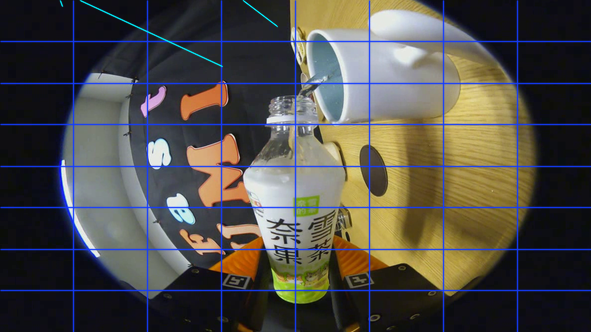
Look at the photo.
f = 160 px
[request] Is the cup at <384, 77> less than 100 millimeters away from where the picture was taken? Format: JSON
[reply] {"answer": true}
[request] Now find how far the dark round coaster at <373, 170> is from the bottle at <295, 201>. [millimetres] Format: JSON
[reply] {"answer_mm": 209}
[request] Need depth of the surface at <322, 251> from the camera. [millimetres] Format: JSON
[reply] {"answer_mm": 92}
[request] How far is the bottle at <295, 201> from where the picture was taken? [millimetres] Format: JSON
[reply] {"answer_mm": 74}
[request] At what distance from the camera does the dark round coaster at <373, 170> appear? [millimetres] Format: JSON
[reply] {"answer_mm": 241}
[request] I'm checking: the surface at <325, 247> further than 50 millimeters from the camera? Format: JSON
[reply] {"answer": true}
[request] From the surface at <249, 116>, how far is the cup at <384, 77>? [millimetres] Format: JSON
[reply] {"answer_mm": 664}
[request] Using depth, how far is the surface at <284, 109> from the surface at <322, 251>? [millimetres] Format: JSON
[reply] {"answer_mm": 103}
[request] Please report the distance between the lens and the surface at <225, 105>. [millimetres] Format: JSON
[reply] {"answer_mm": 630}
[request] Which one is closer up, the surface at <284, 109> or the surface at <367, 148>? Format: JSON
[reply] {"answer": "surface at <284, 109>"}
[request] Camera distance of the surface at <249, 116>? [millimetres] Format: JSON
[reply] {"answer_mm": 636}
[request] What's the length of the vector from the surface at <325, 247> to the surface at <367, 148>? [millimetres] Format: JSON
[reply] {"answer_mm": 203}
